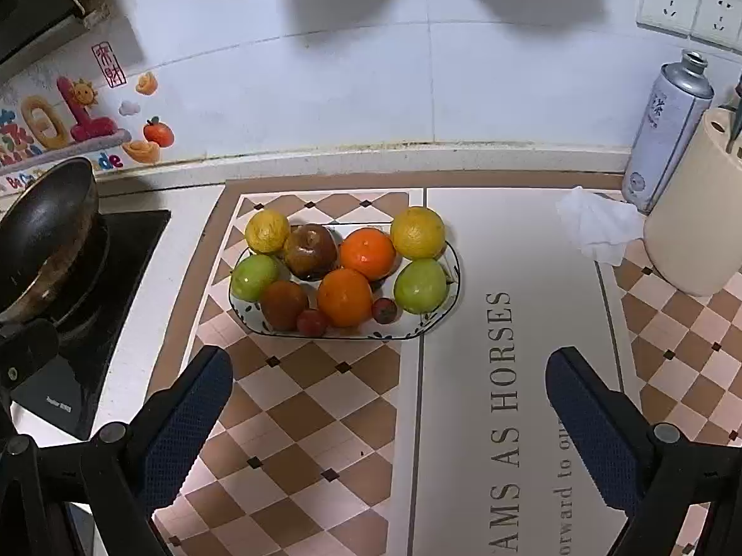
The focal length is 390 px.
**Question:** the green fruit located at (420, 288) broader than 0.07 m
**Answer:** No.

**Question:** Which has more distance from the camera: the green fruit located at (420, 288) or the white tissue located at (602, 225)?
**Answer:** As for the white tissue located at (602, 225) and the green fruit located at (420, 288), the farther away is the white tissue.

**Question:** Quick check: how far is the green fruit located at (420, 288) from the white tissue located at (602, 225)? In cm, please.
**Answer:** The vector from the green fruit located at (420, 288) to the white tissue located at (602, 225) has a length of 27.3 cm.

